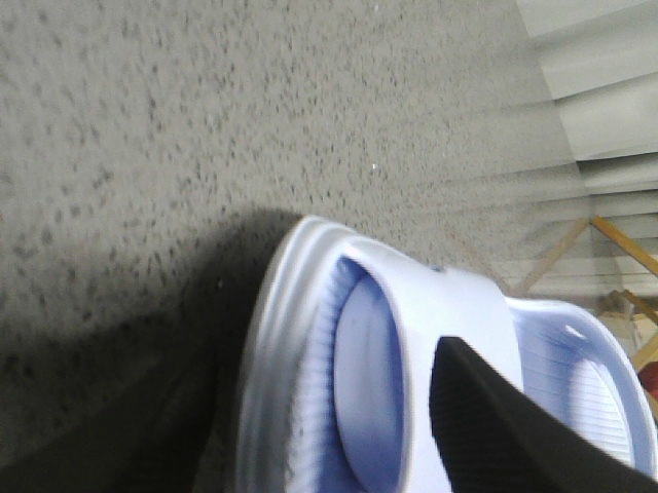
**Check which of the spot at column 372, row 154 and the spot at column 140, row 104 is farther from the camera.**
Out of the spot at column 372, row 154 and the spot at column 140, row 104, the one further from the camera is the spot at column 372, row 154.

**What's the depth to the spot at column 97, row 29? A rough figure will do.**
The distance between the lens and the spot at column 97, row 29 is 12cm.

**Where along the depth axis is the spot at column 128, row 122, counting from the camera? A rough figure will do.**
Judging by eye, the spot at column 128, row 122 is 13cm from the camera.

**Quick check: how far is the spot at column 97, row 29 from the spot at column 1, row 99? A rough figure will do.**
The distance from the spot at column 97, row 29 to the spot at column 1, row 99 is 3cm.

